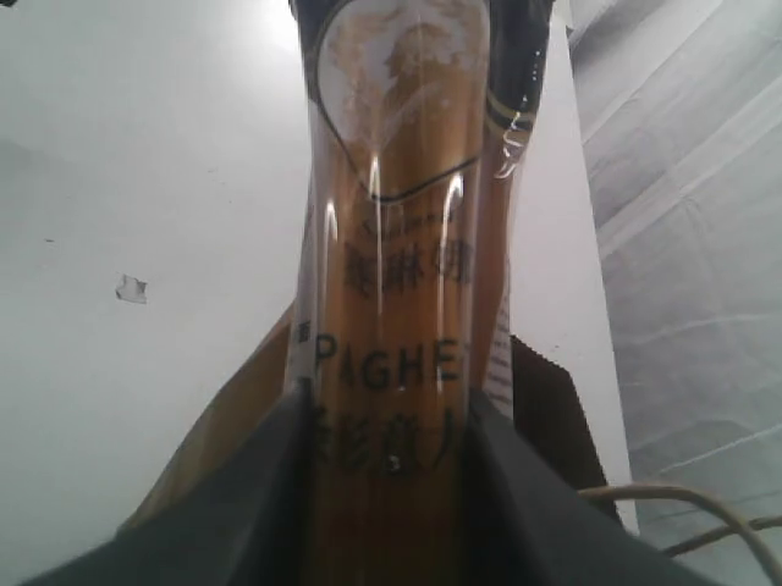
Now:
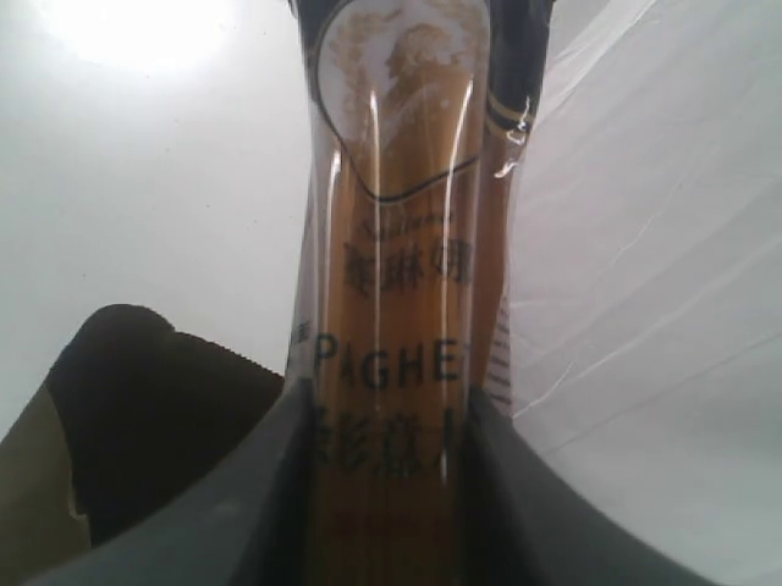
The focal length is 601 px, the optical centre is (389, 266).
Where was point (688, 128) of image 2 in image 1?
out of view
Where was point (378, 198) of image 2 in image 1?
moved
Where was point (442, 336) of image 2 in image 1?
moved
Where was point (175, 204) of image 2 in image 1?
hidden
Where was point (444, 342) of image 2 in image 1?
moved
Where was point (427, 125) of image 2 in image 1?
moved
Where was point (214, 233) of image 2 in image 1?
hidden
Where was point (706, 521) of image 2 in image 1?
out of view
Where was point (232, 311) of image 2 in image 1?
hidden
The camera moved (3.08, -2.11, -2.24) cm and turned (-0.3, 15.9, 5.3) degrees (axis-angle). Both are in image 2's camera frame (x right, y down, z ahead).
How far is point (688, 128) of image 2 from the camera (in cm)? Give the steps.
Same point in image 1: out of view, so can't triangulate
Estimated depth ≈ 56.6 cm
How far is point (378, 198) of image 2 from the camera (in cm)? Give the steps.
Same point in image 1: it moved, so can't triangulate
Estimated depth ≈ 9.9 cm
